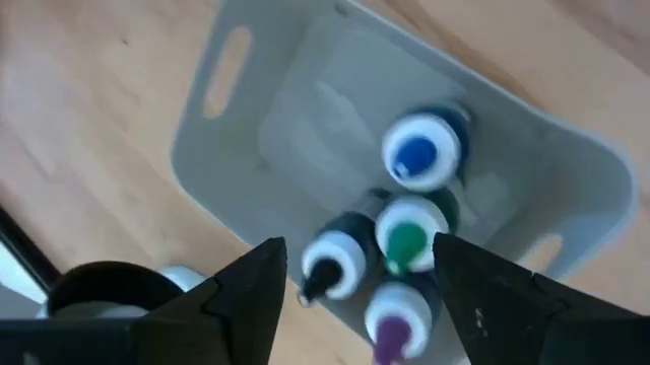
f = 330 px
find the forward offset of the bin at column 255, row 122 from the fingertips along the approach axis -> 16.1 cm.
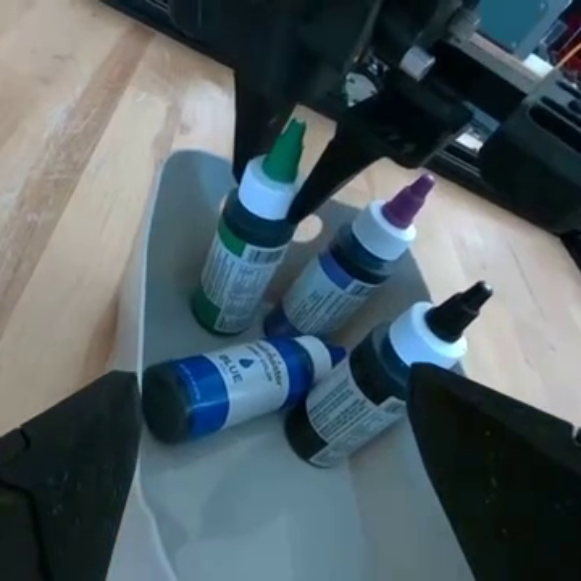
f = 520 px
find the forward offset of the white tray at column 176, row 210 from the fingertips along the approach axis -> 15.5 cm.
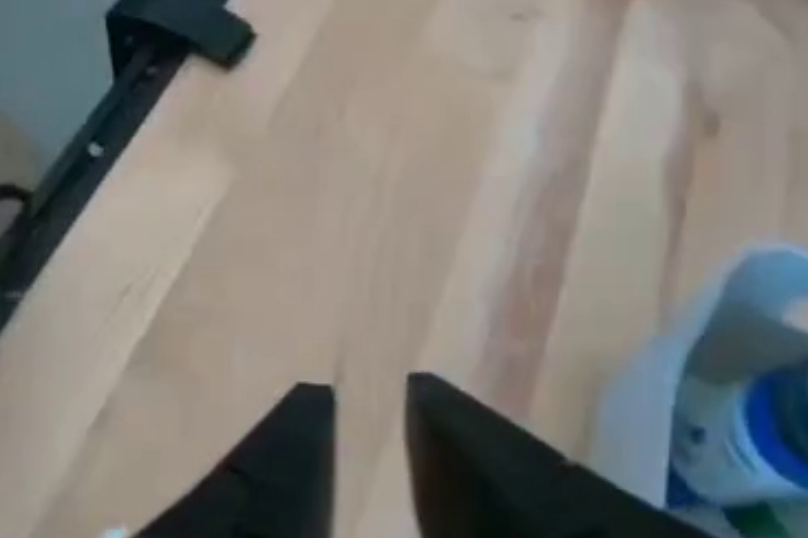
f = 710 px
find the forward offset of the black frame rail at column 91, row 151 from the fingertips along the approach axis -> 19.0 cm.
